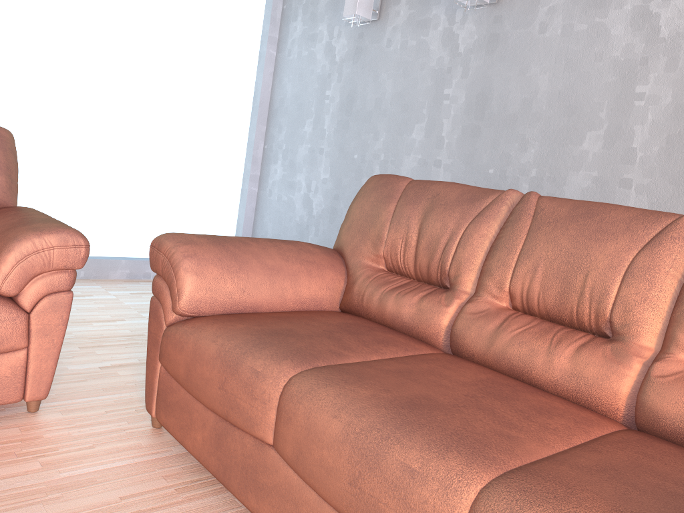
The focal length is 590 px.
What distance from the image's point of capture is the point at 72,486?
1.58m

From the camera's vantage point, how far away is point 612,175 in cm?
258

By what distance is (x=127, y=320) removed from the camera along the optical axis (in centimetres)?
315

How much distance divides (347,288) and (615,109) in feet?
4.76

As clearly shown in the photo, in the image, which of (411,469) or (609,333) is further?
(609,333)

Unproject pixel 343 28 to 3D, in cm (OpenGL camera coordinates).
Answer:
(1, 152, -395)

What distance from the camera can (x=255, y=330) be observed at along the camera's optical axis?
167 centimetres

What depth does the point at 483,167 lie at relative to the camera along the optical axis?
10.1 feet

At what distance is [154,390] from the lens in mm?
1927

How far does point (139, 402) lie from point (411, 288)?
108cm

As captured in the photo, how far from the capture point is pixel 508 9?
2.99 metres

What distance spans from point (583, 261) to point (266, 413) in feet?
3.03

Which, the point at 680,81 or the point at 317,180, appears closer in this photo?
the point at 680,81

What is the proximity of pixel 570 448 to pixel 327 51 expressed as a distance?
3419 mm

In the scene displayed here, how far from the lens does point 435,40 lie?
3.35 metres

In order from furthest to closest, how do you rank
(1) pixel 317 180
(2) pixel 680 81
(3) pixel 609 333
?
1. (1) pixel 317 180
2. (2) pixel 680 81
3. (3) pixel 609 333

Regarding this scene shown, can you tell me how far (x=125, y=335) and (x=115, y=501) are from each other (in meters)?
1.46

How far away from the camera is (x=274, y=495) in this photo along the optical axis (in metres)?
1.41

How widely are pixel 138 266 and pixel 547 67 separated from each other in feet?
9.58

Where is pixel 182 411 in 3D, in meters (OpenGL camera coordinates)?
(-0.48, -0.47, -1.78)

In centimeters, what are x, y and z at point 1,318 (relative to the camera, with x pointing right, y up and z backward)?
(-103, -19, -180)

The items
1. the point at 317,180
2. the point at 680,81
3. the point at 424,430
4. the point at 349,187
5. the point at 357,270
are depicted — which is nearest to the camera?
the point at 424,430
